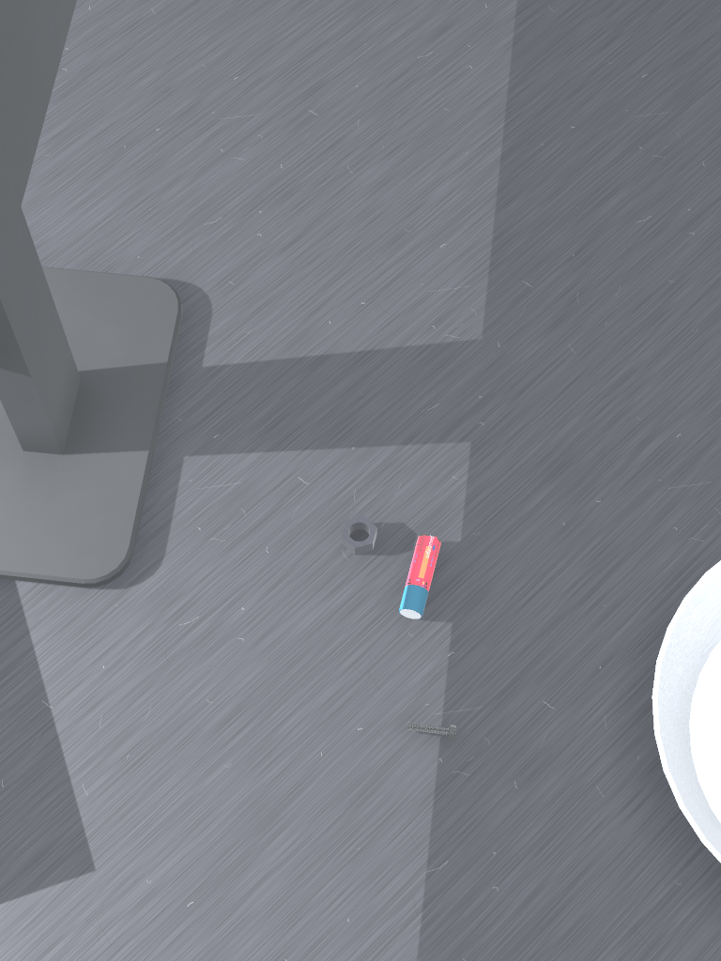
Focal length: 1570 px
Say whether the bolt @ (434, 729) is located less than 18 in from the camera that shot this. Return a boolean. False
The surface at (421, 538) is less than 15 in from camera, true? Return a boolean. False
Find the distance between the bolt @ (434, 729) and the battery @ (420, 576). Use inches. Approx. 3.6 in
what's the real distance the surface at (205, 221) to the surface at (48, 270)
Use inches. Approx. 4.4 in
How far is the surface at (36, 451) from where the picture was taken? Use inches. Approx. 38.2 in
